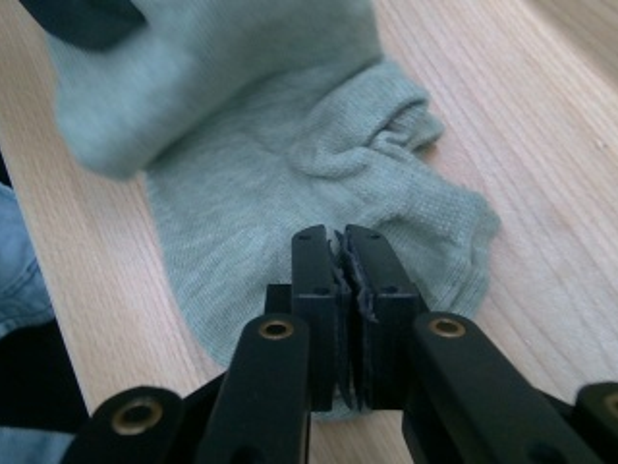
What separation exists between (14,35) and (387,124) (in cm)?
15.1

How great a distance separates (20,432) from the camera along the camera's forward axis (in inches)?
6.58

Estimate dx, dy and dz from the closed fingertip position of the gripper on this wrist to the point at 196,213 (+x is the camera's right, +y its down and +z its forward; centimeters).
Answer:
(-3.8, -1.2, 0.4)

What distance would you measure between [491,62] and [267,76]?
67 millimetres

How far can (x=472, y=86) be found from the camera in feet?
0.412

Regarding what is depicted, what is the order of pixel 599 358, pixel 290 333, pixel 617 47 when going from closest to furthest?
pixel 290 333
pixel 599 358
pixel 617 47

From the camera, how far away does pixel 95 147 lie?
111 mm

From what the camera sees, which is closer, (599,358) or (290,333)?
(290,333)

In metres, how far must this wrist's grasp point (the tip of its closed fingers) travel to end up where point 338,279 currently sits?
0.035

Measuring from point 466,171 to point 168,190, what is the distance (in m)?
0.087

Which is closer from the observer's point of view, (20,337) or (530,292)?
(530,292)

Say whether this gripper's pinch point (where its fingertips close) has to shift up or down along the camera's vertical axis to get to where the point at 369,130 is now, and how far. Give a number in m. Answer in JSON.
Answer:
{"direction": "up", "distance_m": 0.032}

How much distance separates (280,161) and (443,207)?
0.044m

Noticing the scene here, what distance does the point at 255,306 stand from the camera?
0.335 ft

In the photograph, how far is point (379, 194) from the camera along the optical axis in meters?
0.101

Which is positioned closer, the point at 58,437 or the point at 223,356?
the point at 223,356

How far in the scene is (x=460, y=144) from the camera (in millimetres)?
121

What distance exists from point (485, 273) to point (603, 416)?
0.055m

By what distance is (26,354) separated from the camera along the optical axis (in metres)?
0.184

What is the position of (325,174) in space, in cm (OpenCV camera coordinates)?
(0.4, -1.4, 10.5)

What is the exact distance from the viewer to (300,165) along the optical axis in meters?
0.107

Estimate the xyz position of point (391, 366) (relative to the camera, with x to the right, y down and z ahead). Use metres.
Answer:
(0.013, 0.021, 0.067)

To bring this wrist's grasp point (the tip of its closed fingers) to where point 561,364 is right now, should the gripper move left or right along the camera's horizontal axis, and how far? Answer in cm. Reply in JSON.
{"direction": "right", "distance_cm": 5.4}

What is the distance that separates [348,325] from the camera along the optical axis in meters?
0.074

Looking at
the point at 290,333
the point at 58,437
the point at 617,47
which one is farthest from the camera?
the point at 58,437

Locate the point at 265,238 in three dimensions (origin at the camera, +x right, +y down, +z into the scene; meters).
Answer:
(-0.011, 0.002, 0.105)

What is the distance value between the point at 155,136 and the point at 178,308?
1.89 inches
